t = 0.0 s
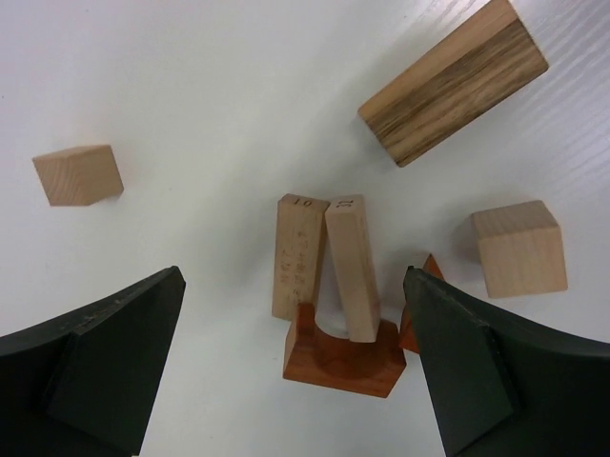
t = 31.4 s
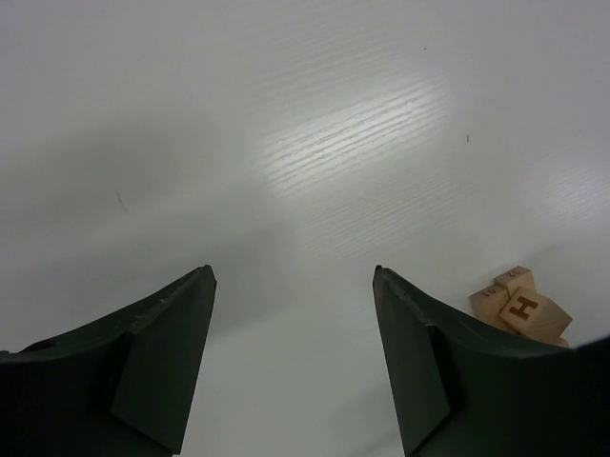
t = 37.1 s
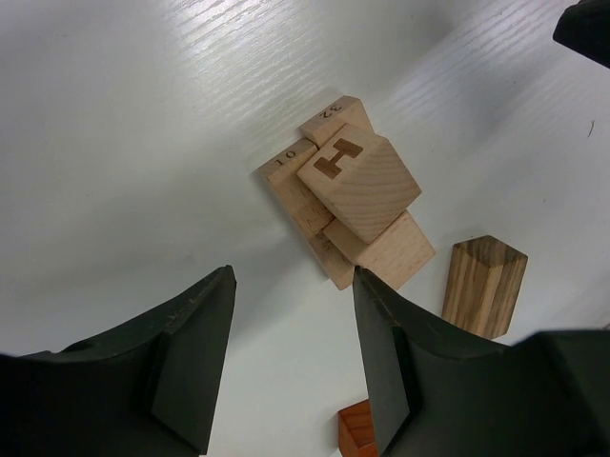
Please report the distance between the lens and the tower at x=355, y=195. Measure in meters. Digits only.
0.132

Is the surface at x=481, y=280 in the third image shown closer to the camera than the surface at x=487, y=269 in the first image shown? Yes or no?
No.

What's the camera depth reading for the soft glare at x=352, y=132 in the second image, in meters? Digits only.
0.260

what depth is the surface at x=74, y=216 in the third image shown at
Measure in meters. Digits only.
0.140

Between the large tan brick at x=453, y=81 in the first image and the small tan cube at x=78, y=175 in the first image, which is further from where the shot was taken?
small tan cube

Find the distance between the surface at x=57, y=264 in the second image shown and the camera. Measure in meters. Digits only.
0.235

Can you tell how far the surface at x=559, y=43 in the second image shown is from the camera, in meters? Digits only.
0.281

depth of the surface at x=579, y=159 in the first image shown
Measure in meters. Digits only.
0.155

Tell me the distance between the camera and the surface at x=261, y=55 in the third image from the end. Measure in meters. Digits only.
0.176

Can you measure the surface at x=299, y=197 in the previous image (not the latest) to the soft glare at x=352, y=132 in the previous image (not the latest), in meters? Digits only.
0.058

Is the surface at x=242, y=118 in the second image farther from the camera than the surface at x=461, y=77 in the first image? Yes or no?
Yes.

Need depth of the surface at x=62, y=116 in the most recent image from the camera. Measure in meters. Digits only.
0.125

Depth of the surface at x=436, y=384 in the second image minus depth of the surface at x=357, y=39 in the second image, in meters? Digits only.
-0.174

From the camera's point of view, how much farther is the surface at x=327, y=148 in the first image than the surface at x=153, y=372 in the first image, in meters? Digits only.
0.066

